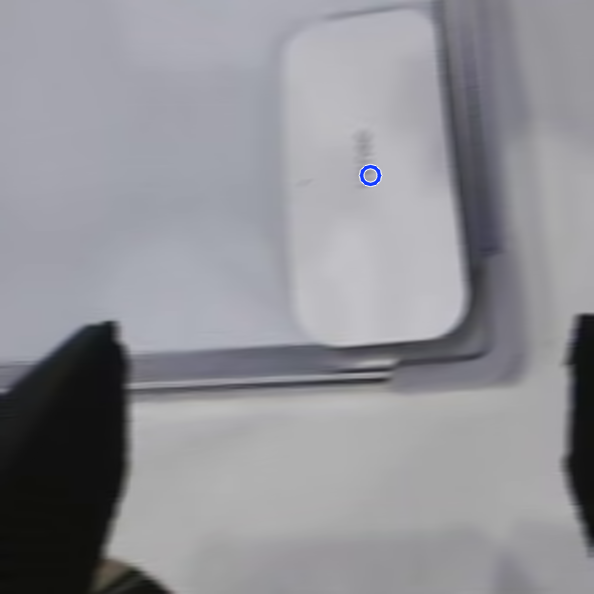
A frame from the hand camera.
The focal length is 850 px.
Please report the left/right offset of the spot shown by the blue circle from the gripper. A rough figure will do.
13 millimeters right.
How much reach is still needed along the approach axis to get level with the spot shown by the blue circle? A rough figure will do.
182 millimeters.
